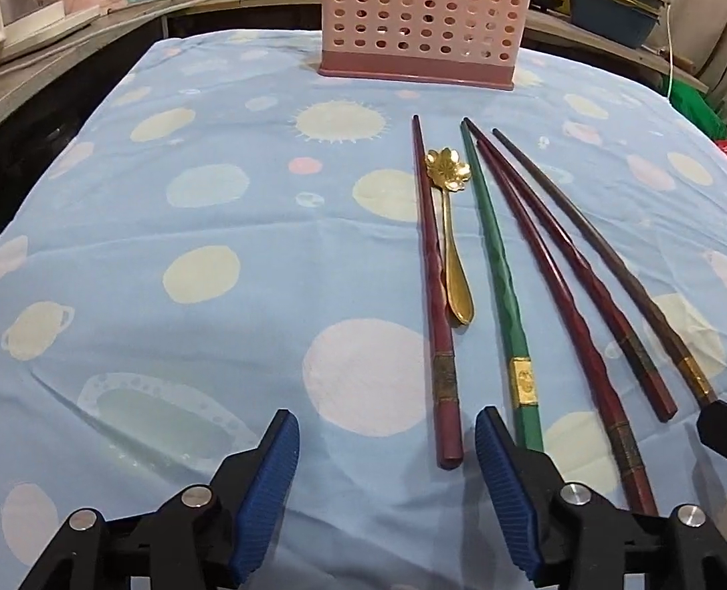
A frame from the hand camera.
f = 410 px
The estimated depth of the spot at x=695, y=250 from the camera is 19.6 cm.
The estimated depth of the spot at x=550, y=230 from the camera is 19.4 cm.
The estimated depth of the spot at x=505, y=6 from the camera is 27.8 cm.
